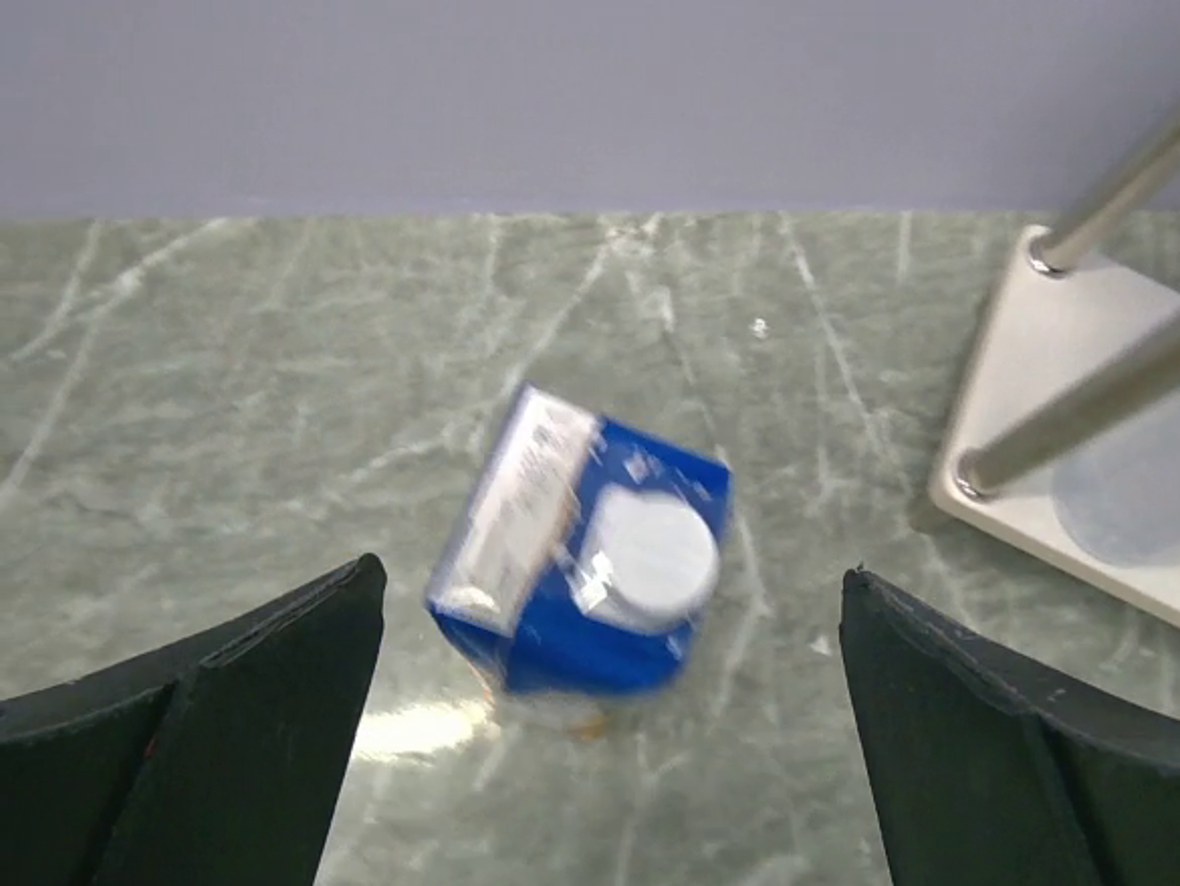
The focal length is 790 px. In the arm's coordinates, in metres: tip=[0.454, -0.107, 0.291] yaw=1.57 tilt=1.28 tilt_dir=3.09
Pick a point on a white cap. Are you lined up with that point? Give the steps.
White cap: pixel (656, 543)
Spot straight below the gripper: (588, 632)
Offset right in the image ≈ 0.015 m
Offset up in the image ≈ 0.020 m
Image right, in the arm's axes = (cos(yaw), sin(yaw)) = (cos(1.57), sin(1.57)) = (0.001, 1.000)
Image up, in the arm's axes = (-sin(yaw), cos(yaw)) = (-1.000, 0.001)
Move = offset right × image right + offset up × image up = 0.015 × (0.001, 1.000) + 0.020 × (-1.000, 0.001) = (-0.020, 0.015) m
New position = tip + move = (0.454, -0.107) + (-0.020, 0.015) = (0.434, -0.092) m
Distance to move = √((-0.020)² + 0.015²) = 0.025 m
Lined up (within 0.02 m)? 0.025 ≥ 0.02, so no
